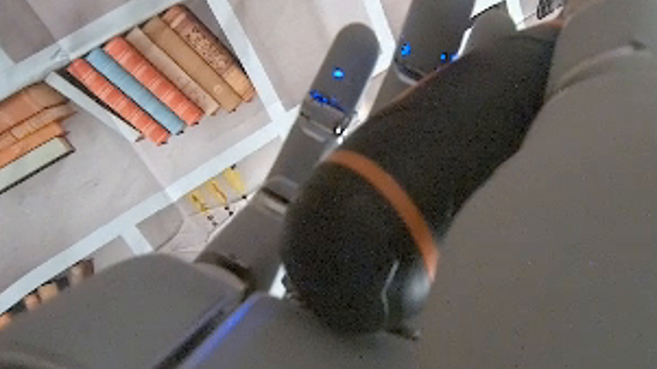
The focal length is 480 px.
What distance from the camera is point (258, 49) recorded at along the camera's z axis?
551 millimetres

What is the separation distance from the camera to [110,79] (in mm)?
528

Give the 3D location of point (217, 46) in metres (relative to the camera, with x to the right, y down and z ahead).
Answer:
(-0.109, -0.130, 0.541)

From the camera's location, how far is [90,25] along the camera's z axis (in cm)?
50.9

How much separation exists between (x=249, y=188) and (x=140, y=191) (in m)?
0.112

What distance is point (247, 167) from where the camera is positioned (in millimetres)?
587

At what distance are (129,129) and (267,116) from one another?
137mm

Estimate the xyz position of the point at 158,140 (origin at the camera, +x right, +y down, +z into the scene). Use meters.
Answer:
(-0.172, -0.041, 0.555)

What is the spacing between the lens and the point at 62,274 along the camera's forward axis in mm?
574

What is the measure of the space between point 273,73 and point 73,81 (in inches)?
7.36

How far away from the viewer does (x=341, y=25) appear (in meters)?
0.563

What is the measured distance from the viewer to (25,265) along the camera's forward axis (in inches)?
22.13

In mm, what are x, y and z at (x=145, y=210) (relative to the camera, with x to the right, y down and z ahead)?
(-193, 28, 575)

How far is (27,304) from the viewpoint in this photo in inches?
22.60

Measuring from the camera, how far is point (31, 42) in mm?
503
